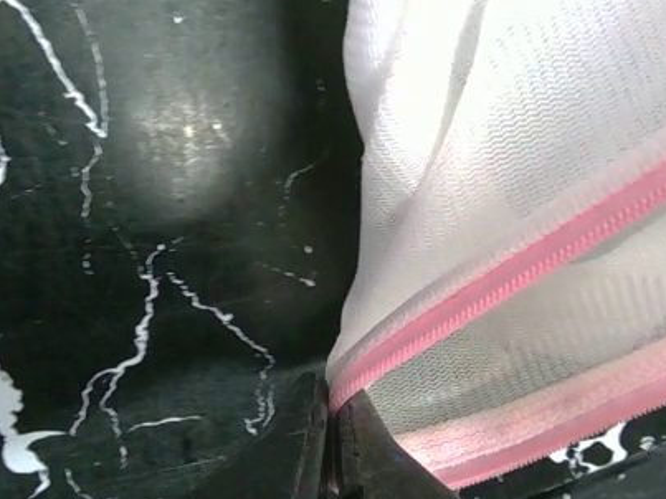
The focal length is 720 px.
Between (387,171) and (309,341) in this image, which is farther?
(309,341)

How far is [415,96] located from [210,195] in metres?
0.048

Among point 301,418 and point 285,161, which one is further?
point 285,161

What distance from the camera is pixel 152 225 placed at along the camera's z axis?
152mm

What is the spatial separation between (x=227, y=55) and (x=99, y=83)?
0.025 meters

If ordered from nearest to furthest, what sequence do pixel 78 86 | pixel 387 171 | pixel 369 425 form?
pixel 369 425 → pixel 78 86 → pixel 387 171

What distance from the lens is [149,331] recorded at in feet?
0.525

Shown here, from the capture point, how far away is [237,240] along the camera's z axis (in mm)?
161

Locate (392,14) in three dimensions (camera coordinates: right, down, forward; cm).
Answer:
(1.2, -4.8, 15.1)

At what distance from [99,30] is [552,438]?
13.3cm

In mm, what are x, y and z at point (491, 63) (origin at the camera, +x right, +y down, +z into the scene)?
(33, -38, 150)

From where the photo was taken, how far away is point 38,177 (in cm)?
13.9

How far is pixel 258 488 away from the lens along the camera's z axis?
86mm

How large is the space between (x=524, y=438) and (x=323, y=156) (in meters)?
0.082

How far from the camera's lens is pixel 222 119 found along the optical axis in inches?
5.90

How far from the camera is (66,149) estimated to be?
139mm

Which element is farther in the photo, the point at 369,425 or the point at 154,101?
the point at 154,101

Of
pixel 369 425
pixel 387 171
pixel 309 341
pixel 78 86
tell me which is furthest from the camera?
pixel 309 341

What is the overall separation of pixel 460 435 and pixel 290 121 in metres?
0.083

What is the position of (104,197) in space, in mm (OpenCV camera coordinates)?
(-46, -10, 145)

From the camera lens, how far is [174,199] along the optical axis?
0.151m

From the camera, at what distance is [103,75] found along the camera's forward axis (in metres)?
0.137
